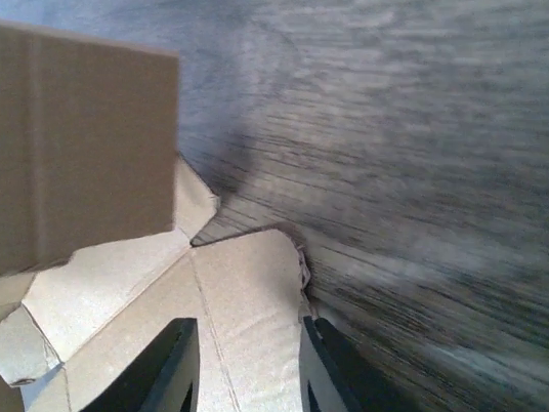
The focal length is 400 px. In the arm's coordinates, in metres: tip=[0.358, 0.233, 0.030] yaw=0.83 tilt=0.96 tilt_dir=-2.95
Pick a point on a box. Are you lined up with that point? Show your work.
Box: pixel (73, 181)
Going straight down, the gripper lands at: (295, 330)
Gap right in the image ≈ -0.017 m
Gap up in the image ≈ 0.036 m
Image right, in the arm's axes = (cos(yaw), sin(yaw)) = (cos(0.83), sin(0.83)) = (0.675, 0.738)
Image up, in the arm's axes = (-sin(yaw), cos(yaw)) = (-0.738, 0.675)
Move = gap right · image right + gap up · image up = -0.017 · (0.675, 0.738) + 0.036 · (-0.738, 0.675) = (-0.038, 0.012) m
New position = tip + move = (0.358, 0.233) + (-0.038, 0.012) = (0.320, 0.245) m
Length of the move = √((-0.038)² + 0.012²) = 0.040 m
Lined up (within 0.02 m)? 0.040 ≥ 0.02, so no
